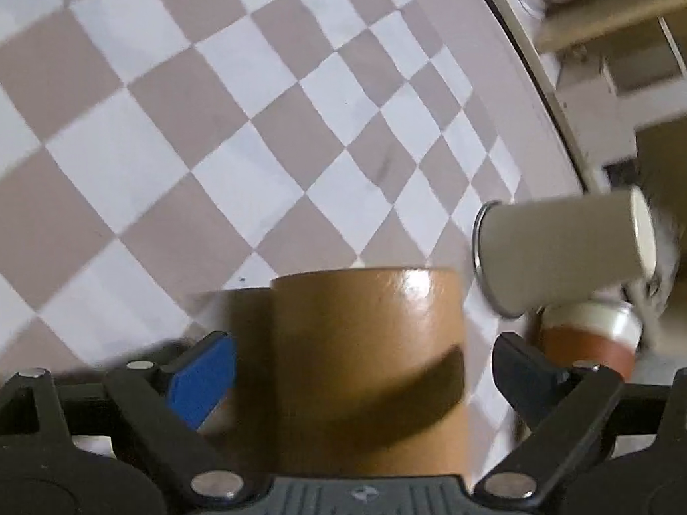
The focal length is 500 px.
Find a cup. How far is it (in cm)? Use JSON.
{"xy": [365, 371], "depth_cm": 13.7}
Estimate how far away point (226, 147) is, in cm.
19.6
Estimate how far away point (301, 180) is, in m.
0.222
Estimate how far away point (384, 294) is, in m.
0.144
